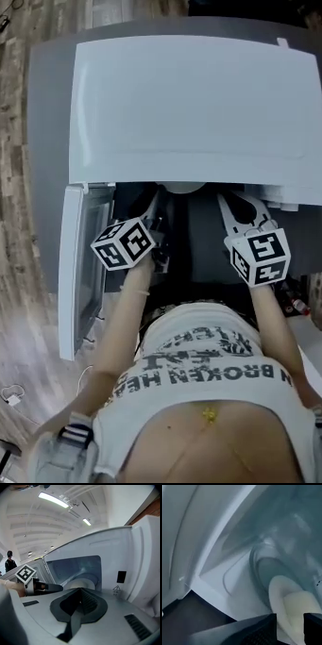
Roughly how far is the spot at (207, 619) from the spot at (319, 565) in the actual scene?
Answer: 35.4 cm
Roughly how far is the spot at (240, 603) from the spot at (320, 559) in the actual scene?
Answer: 30.9 cm
Roughly how far is the spot at (293, 550) from the spot at (252, 608) in the actual scene?
Answer: 26.5 cm
The spot at (320, 559) and the spot at (207, 619): which of them is farther from the lens?
Answer: the spot at (320, 559)
For this image, determine the depth of the spot at (240, 603).
Answer: 13.0 cm
What's the depth of the spot at (252, 608) in this frame?
Answer: 13.3 cm
